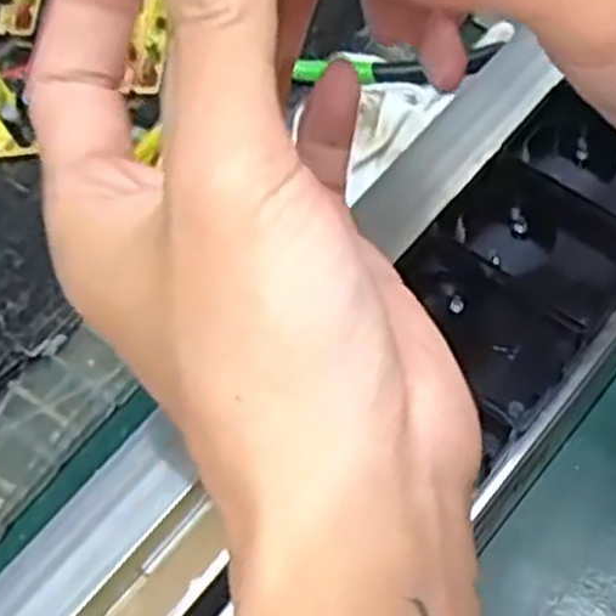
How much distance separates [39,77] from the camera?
0.213m

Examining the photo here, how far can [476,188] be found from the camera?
337 mm

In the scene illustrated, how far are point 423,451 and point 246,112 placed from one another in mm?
71

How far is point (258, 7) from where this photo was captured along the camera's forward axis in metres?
0.169

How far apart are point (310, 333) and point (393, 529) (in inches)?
1.61

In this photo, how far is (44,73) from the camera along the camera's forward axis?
0.698 ft

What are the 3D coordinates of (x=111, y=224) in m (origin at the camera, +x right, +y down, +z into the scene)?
(-0.039, -0.016, 0.190)

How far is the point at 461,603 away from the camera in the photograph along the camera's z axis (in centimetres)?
17.1

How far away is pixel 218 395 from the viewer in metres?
0.162

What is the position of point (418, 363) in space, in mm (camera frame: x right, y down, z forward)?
(24, 12, 185)

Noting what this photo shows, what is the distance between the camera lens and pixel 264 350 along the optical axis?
0.156 m

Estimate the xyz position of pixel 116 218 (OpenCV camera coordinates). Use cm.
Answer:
(-3.7, -1.7, 18.9)

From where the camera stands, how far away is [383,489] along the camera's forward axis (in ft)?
0.530

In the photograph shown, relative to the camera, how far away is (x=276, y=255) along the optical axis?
15.8 cm
